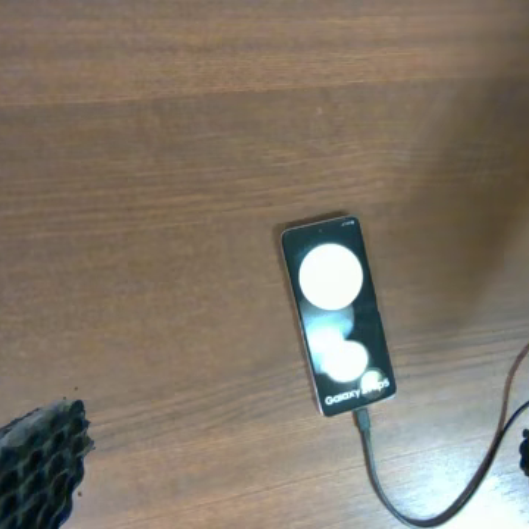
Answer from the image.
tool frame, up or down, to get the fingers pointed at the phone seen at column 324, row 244 down
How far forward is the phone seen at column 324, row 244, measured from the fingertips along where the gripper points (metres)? ~0.305m
